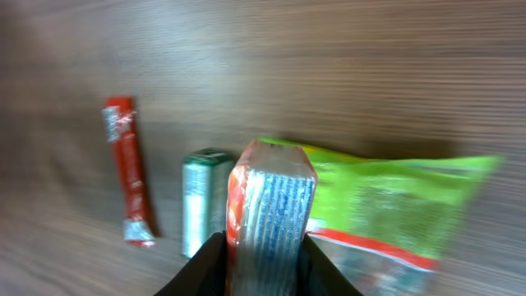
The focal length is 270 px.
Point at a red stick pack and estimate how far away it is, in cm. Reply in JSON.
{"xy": [117, 112], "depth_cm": 25.6}
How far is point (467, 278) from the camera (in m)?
0.187
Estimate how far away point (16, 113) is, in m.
0.316
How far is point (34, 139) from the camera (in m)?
0.315
